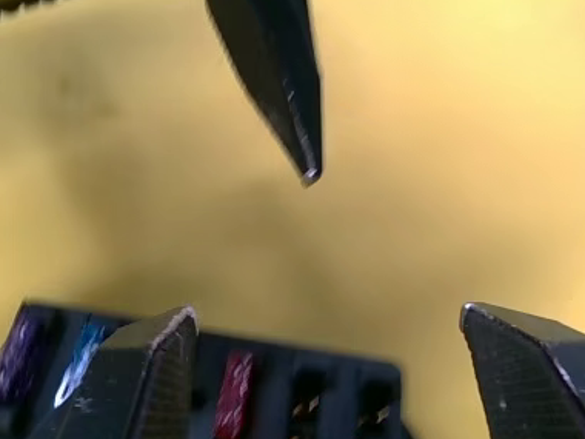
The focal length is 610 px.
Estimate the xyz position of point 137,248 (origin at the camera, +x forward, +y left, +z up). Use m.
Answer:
(0.175, 0.045, -0.009)

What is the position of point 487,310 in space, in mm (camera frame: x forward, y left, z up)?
(95, -31, -14)

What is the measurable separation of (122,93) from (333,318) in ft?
0.349

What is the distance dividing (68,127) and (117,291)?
65 millimetres

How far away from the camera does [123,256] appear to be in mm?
173

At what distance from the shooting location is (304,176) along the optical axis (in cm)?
13.1

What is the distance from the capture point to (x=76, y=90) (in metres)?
0.206

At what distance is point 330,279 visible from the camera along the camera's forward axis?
17.5cm

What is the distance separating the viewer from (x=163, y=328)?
0.082 m

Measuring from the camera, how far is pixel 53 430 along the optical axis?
63mm

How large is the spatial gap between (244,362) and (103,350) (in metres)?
0.061

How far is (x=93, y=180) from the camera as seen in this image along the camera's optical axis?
0.614ft

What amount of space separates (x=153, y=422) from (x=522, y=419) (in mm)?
48

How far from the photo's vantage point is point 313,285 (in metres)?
0.173

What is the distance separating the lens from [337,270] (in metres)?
0.177

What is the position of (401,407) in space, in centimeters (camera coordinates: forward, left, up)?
(13.2, -2.4, -4.2)
